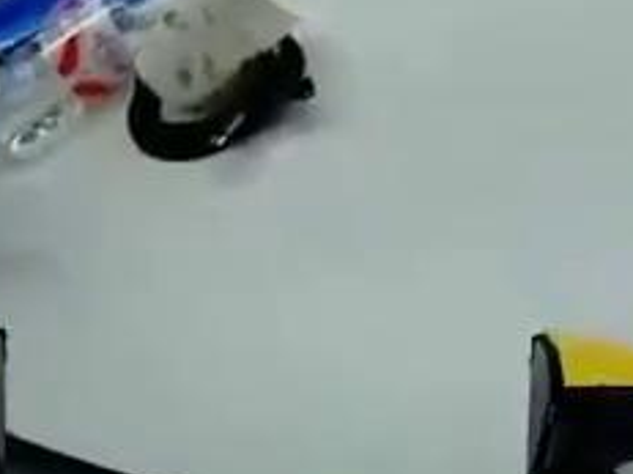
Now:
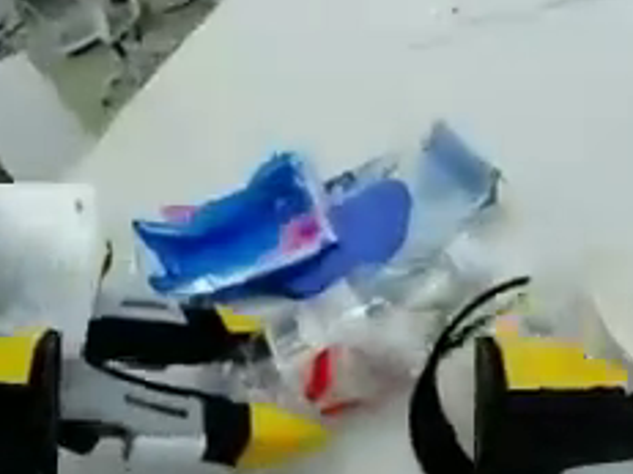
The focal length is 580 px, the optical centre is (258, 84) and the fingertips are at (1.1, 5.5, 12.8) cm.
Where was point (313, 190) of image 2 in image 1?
out of view
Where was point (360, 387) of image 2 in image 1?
[98, 83]
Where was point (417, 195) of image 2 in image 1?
out of view
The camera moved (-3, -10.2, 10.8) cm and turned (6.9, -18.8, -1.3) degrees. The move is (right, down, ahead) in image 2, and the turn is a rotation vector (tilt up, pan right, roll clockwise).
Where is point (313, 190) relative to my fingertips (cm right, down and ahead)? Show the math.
In image 1: out of view, so can't triangulate
Depth ≈ 38.1 cm
Right of the camera ≈ 3.7 cm
Down from the camera ≈ 7.1 cm
Offset = (right, down, depth) − fingertips = (3.7, 7.1, 38.1) − (1.1, 5.5, 12.8) = (2.6, 1.6, 25.3) cm
Between the fingers? no
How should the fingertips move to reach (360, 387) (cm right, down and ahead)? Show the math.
In image 1: (98, 83)
Lens distortion: too large to triangulate
Depth ≈ 25.0 cm
Right of the camera ≈ 4.9 cm
Down from the camera ≈ 14.7 cm
Offset = (right, down, depth) − fingertips = (4.9, 14.7, 25.0) − (1.1, 5.5, 12.8) = (3.8, 9.2, 12.2) cm
Between the fingers? no
